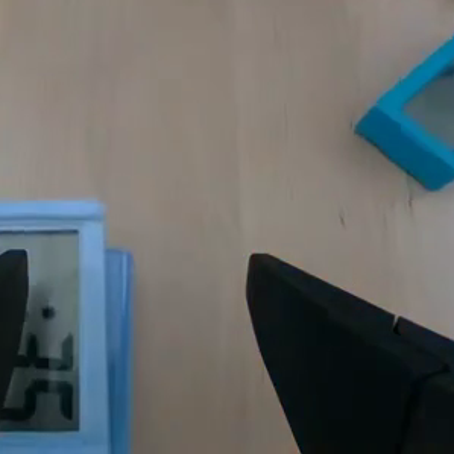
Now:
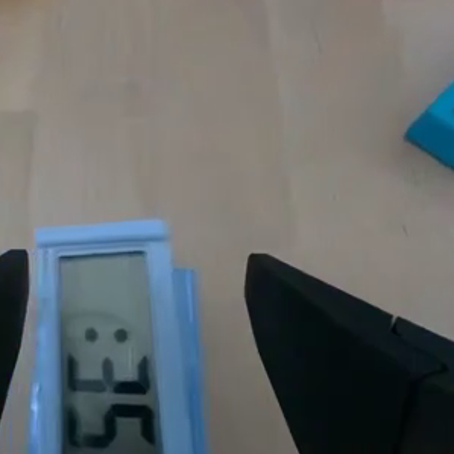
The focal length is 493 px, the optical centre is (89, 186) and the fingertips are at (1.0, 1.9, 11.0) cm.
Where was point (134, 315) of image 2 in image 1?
[63, 293]
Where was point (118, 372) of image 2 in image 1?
[42, 348]
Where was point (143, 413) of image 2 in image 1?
[64, 389]
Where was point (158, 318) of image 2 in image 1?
[86, 297]
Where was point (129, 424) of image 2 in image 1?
[49, 399]
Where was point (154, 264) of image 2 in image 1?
[86, 244]
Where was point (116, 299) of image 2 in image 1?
[46, 276]
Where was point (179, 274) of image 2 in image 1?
[114, 255]
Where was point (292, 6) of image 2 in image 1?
out of view
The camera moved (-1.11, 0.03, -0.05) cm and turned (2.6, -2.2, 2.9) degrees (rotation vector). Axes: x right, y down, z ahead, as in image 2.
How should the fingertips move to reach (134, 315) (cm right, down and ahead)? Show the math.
Same point in image 1: (63, 293)
Lens distortion: small
Corrected for the turn = (63, 293) rotated by (-2.6, 2.2, -2.9) degrees = (88, 317)
Parallax in x = 88 − 134 = -46 px
Pixels from centre = 88 − 89 = -1 px
Depth = (focal length × move right − pixels from centre × move ahead) / parallax = (493 × (-1.11) − (-1) × (-0.05)) / (-46) = (-547.23 − 0.05) / (-46) = -547.28 / (-46) = 11.9 cm
Right of the camera = (x − centre x) × depth / focal length = (134 − 89) × 11.9 / 493 = 1.1 cm
Down from the camera = (y − centre y) × depth / focal length = (315 − 186) × 11.9 / 493 = 3.1 cm
Offset = (right, down, depth) − fingertips = (1.1, 3.1, 11.9) − (1.0, 1.9, 11.0) = (0.1, 1.2, 0.9) cm
Is that point where the fingertips would close? maybe
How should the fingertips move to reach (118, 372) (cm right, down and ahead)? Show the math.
Same point in image 1: (42, 348)
Lens distortion: small
Corrected for the turn = (42, 348) rotated by (-2.6, 2.2, -2.9) degrees = (69, 374)
Parallax in x = 69 − 118 = -49 px
Pixels from centre = 69 − 89 = -20 px
Depth = (focal length × move right − pixels from centre × move ahead) / parallax = (493 × (-1.11) − (-20) × (-0.05)) / (-49) = (-547.23 − 1) / (-49) = -548.23 / (-49) = 11.2 cm
Right of the camera = (x − centre x) × depth / focal length = (118 − 89) × 11.2 / 493 = 0.7 cm
Down from the camera = (y − centre y) × depth / focal length = (372 − 186) × 11.2 / 493 = 4.2 cm
Offset = (right, down, depth) − fingertips = (0.7, 4.2, 11.2) − (1.0, 1.9, 11.0) = (-0.3, 2.3, 0.2) cm
Is that point where the fingertips would close? no
